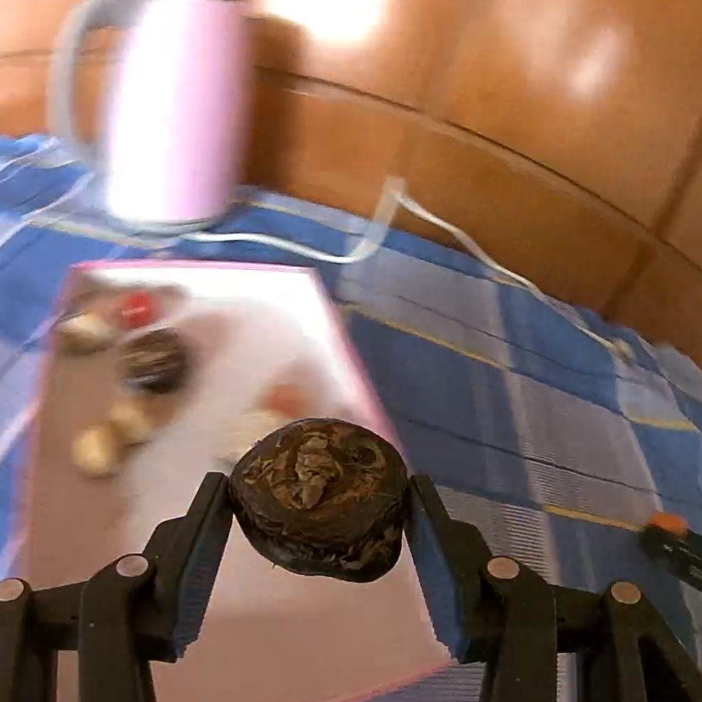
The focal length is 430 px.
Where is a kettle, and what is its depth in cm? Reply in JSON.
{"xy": [169, 153], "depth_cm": 33.3}
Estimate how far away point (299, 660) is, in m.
0.16
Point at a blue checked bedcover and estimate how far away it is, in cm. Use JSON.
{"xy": [586, 429], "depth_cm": 35.4}
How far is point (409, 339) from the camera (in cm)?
36.7
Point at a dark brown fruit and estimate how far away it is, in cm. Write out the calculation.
Pixel: (317, 495)
Endpoints: (229, 484), (404, 509)
Apparent size = √((404 - 229)² + (509 - 484)²) = 177 px
Physical size ≈ 4.3 cm
Depth = focal length × physical size / apparent size = 430 × 4.3 / 177 = 10.4 cm
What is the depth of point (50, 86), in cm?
45.7
